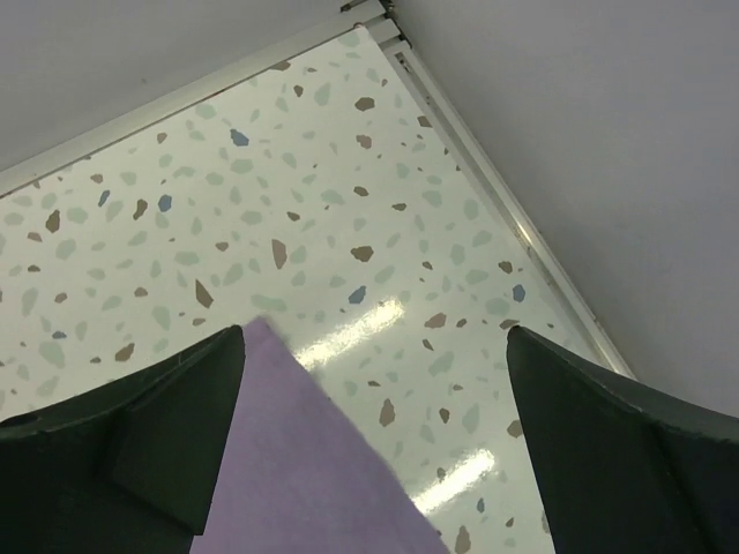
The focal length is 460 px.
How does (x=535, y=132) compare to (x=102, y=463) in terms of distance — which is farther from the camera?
(x=535, y=132)

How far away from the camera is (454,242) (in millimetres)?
417

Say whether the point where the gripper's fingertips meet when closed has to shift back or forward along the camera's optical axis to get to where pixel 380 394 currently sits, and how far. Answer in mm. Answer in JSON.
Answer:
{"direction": "forward", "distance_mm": 237}

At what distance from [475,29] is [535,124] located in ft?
0.335

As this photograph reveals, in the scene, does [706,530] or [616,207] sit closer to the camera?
[706,530]

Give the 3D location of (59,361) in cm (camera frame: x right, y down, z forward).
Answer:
(-26.4, 6.4, 37.1)

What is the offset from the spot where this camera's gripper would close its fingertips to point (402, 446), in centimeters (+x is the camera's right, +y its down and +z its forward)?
(2.1, 11.8, 23.0)

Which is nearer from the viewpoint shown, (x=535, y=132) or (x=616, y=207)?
(x=616, y=207)

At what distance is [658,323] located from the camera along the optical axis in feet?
1.267

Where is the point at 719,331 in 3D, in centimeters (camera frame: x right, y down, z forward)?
(25.8, 3.6, 33.9)

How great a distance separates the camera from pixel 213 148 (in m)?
0.417

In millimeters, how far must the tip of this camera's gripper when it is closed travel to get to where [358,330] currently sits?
247

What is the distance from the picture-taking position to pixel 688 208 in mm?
309

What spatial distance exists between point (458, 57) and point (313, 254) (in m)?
0.247

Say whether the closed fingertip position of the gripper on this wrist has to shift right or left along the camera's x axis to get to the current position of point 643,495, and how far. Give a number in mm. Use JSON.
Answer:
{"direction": "right", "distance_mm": 45}

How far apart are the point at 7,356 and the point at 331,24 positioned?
42.8cm

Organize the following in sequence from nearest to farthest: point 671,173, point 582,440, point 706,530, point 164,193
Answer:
point 706,530
point 582,440
point 671,173
point 164,193

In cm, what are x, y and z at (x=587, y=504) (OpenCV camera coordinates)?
(4.4, 4.6, 9.4)

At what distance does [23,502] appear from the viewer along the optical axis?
59mm

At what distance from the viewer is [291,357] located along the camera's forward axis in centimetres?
38.6

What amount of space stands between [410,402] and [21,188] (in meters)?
0.391

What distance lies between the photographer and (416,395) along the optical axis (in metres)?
0.388

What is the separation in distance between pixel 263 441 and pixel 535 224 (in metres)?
0.325

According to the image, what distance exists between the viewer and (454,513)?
372 millimetres

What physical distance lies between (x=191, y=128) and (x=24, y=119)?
130 mm

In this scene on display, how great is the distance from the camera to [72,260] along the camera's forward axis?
0.388 m

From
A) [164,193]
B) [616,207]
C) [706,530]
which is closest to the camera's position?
[706,530]
